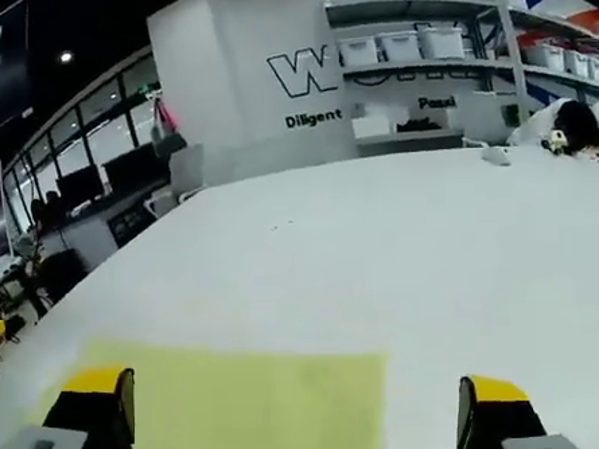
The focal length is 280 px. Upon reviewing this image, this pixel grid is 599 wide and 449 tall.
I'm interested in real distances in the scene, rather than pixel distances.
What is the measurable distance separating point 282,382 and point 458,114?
234.7cm

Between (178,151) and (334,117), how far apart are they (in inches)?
58.24

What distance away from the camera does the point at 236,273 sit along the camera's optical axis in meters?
0.411

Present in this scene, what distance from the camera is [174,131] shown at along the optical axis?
2.401 m

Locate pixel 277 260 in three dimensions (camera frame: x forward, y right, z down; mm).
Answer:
(422, -32, 53)

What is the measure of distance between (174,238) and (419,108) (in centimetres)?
251.9

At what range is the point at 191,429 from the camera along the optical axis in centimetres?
16.9

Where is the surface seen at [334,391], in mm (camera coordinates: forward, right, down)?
(190, 28, 128)

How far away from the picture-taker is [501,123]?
1.756 m

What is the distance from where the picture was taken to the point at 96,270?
0.566 metres

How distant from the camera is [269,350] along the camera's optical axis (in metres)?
0.250

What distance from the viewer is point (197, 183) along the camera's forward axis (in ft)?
7.099

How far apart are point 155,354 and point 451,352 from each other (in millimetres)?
300

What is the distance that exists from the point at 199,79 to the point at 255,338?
8.711 ft

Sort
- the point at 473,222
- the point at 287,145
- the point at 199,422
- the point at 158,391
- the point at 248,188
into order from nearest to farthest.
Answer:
the point at 199,422
the point at 158,391
the point at 473,222
the point at 248,188
the point at 287,145

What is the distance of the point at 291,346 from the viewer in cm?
25.1

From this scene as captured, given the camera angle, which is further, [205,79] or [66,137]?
[66,137]

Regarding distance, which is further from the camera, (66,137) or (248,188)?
(66,137)

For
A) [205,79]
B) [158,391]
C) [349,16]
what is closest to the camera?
[158,391]

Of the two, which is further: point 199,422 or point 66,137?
point 66,137

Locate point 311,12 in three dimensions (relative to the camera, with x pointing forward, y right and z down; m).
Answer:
(2.150, 0.131, -2.026)

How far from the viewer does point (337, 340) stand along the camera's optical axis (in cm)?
24.6

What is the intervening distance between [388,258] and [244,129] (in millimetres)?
2453
